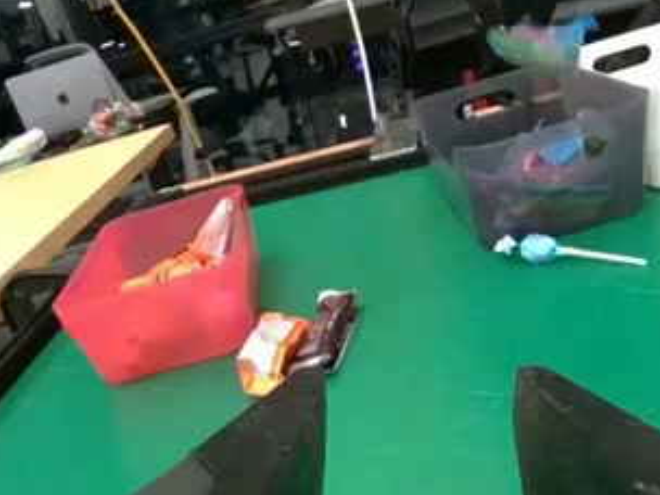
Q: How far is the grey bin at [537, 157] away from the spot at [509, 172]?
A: I get 0.021 metres.
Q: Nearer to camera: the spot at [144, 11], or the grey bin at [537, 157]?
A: The grey bin at [537, 157] is closer.
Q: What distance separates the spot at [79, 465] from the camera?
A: Estimated at 0.406 metres.
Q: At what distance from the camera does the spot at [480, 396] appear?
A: The camera is 0.360 metres from the spot at [480, 396].
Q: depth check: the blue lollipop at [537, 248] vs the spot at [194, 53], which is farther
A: I think the spot at [194, 53].
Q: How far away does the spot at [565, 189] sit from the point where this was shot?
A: 0.487 metres from the camera.
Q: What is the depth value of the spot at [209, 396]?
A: It's 0.437 metres away.
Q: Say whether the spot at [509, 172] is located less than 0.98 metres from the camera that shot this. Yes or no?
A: yes
